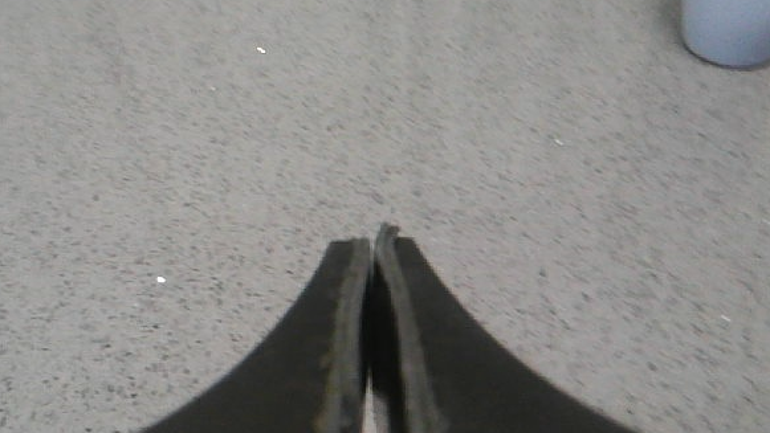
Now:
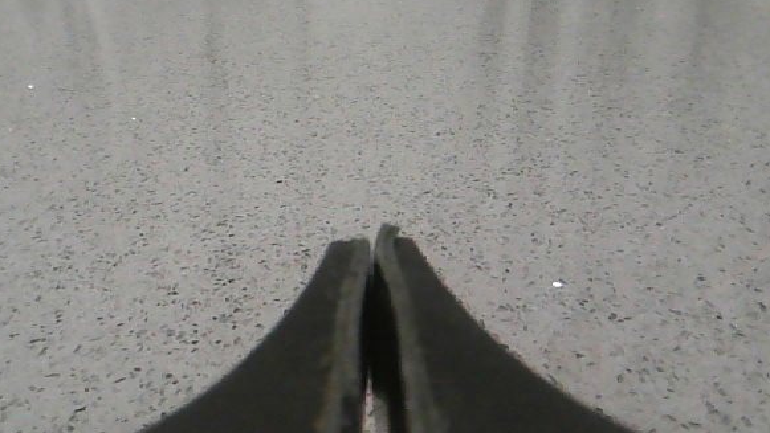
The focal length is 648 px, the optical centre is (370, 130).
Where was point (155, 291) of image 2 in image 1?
[89, 339]
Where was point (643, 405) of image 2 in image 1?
hidden
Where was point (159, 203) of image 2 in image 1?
[75, 236]
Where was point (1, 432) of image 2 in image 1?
out of view
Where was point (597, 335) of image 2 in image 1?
hidden
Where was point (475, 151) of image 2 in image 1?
[362, 140]
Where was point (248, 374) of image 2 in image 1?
on the gripper
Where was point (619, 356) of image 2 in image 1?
hidden
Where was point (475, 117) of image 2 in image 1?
[361, 96]
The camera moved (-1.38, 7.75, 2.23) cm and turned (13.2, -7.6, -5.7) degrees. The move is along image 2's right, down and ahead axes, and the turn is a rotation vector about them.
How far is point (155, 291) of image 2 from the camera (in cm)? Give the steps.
Match in image 1: (89, 339)
Lens distortion: small
Corrected for the turn = (89, 339) rotated by (-13.2, 7.6, 5.7) degrees = (136, 476)
Disparity in y = 476 - 291 = 185 px
Pixels from centre = 476 - 130 = 346 px
Depth = (focal length * move down - pixels from centre * move ahead) / disparity = (648 * 7.75 - 346 * 2.23) / 185 = (5022 - 771.58) / 185 = 4250.42 / 185 = 23.0 cm
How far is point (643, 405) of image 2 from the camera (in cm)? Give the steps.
Match in image 1: hidden, so can't triangulate
Estimated depth ≈ 18.1 cm
